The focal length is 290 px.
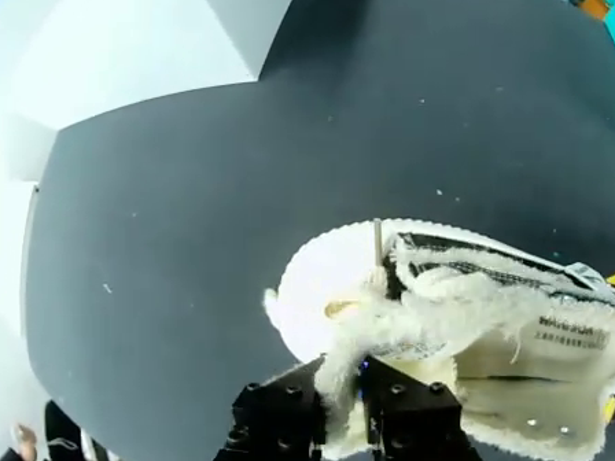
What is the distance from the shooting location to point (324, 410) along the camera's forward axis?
80 mm

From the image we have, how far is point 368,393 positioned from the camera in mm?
79

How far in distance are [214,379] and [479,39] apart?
1.198ft

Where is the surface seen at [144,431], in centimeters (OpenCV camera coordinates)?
(-16.9, 18.8, 20.0)

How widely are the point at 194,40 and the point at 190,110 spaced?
0.252 ft

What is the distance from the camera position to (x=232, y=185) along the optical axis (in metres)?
0.209

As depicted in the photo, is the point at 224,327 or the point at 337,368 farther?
the point at 224,327

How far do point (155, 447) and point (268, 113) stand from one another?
1.056 feet

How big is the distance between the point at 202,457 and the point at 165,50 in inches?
13.14

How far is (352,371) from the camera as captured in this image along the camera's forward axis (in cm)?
9.2

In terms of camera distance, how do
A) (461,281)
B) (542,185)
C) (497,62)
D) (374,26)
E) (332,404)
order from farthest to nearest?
(374,26)
(497,62)
(542,185)
(461,281)
(332,404)

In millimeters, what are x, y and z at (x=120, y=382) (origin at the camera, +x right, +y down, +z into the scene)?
(-191, 140, 213)

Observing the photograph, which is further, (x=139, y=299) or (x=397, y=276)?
(x=139, y=299)

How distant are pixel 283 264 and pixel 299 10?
0.820 ft

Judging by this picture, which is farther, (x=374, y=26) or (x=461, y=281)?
(x=374, y=26)

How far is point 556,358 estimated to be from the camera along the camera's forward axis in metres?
0.111

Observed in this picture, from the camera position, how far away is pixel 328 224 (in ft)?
0.618

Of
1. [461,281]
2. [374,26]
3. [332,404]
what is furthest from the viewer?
[374,26]

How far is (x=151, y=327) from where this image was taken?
21.0cm

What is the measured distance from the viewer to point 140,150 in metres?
0.242

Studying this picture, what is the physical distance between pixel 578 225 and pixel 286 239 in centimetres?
21.9

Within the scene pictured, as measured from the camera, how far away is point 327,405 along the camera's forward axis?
0.081m

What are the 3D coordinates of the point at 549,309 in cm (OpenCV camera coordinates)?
(13.6, 4.2, 11.7)
